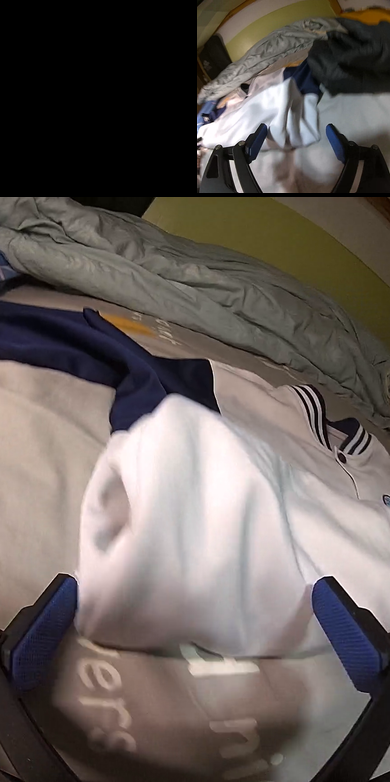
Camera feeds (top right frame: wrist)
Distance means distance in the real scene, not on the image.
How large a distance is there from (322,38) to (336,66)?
0.657 metres

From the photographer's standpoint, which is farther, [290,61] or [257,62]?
[257,62]

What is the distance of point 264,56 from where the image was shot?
67.0 cm

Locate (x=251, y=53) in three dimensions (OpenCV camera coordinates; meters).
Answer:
(-0.416, -0.418, 0.751)

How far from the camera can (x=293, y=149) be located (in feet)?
0.379

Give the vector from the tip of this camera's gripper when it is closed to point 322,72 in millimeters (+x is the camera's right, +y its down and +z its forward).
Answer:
(41, -81, 12)

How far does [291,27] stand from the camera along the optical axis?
69.3 centimetres

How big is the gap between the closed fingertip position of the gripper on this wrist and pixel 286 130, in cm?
2.4

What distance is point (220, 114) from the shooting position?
0.406 meters

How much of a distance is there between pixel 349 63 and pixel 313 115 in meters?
0.091

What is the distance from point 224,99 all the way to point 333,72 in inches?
35.17

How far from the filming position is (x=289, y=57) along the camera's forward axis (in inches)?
23.19

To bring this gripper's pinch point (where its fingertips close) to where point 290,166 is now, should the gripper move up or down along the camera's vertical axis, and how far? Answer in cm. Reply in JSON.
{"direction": "down", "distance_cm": 5.2}

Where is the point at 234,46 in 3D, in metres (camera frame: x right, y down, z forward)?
(-0.750, -0.643, 0.847)

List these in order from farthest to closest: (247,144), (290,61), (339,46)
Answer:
1. (290,61)
2. (339,46)
3. (247,144)

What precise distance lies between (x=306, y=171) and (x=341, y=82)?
0.442 ft

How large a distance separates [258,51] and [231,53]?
0.565 m

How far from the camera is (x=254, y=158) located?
64 mm

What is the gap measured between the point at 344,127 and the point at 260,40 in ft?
3.453

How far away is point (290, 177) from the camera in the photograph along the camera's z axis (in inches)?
3.24

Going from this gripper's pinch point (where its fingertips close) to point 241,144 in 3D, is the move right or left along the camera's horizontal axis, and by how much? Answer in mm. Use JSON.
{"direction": "left", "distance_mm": 55}

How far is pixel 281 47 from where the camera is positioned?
0.672 m

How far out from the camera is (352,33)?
0.327 feet

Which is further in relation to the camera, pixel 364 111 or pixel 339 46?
pixel 339 46

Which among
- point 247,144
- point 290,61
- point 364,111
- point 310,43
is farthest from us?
point 310,43

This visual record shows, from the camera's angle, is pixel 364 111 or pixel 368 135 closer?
pixel 368 135

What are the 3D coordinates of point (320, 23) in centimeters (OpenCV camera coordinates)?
(20.5, -58.6, 53.4)
